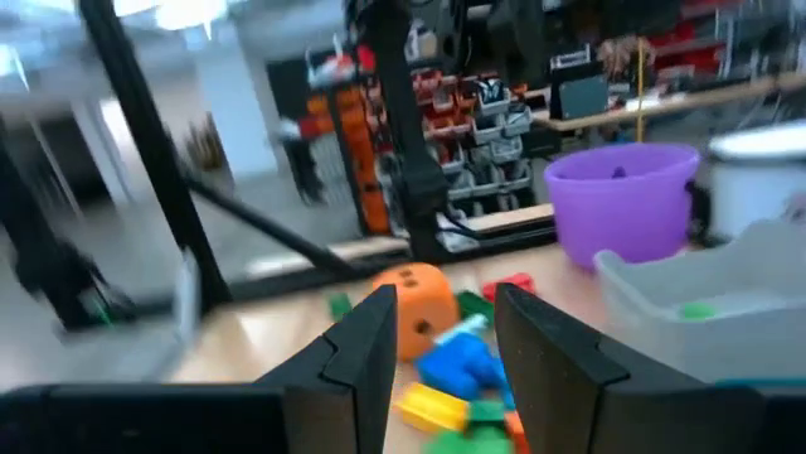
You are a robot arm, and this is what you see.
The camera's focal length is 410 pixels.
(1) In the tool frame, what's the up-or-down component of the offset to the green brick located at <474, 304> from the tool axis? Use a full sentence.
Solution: In the gripper's frame, the green brick located at <474, 304> sits relative to its pointing line, up or down, at 7.8 inches down.
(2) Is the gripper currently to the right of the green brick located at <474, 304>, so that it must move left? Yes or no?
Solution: No
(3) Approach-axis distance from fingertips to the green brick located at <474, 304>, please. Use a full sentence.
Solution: The gripper's remaining advance to be level with the green brick located at <474, 304> is 12.8 inches.
